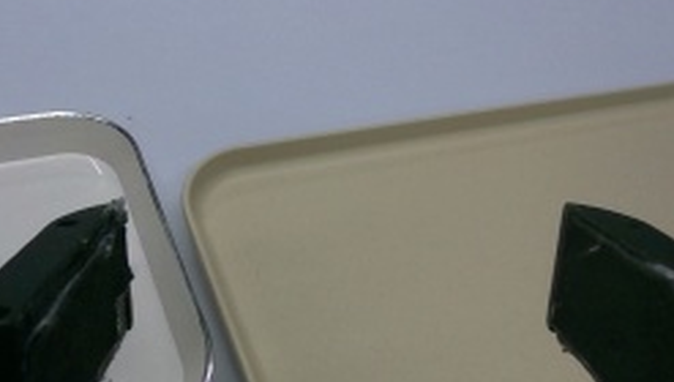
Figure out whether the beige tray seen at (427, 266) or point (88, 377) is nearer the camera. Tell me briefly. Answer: It's point (88, 377).
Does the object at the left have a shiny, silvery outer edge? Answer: Yes, its outer edge is shiny and silvery.
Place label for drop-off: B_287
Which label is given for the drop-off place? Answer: The drop-off place is labelled B_287.
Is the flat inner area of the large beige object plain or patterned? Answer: Plain, with no pattern
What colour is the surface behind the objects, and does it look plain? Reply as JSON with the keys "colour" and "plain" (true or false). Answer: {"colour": "pale bluish grey", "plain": true}
